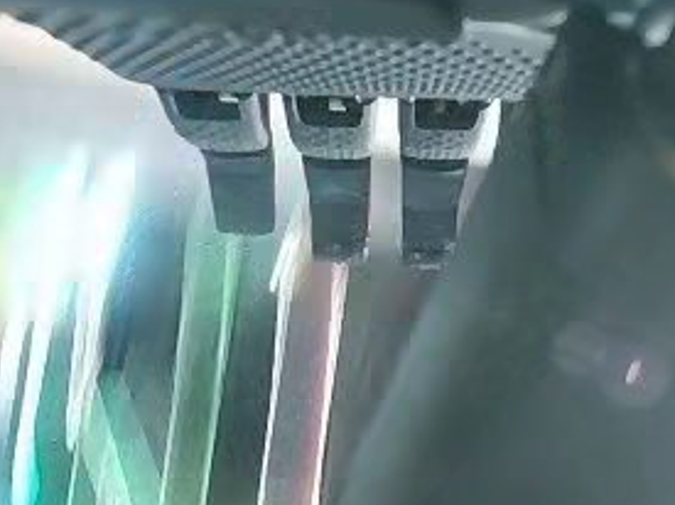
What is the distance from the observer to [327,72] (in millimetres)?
81

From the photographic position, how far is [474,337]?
0.06m

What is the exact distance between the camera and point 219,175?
14.9cm

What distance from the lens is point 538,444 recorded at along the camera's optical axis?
0.06 meters

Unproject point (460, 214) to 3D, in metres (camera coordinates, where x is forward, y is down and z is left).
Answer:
(0.145, -0.007, -0.024)

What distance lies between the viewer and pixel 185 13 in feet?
0.23

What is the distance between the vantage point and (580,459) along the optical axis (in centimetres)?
5.8

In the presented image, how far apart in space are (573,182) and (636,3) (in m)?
0.01

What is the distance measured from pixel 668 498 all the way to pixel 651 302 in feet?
0.06

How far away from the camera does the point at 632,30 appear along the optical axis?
55mm

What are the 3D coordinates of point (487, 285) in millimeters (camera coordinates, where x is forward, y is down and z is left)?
(60, 3, -12)

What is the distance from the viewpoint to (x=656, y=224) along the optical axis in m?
0.05

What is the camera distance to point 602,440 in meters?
0.06

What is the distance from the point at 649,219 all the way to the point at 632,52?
12 millimetres

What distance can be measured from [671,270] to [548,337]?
1.1 centimetres

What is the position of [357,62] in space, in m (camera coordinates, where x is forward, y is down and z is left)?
(0.077, -0.019, -0.002)
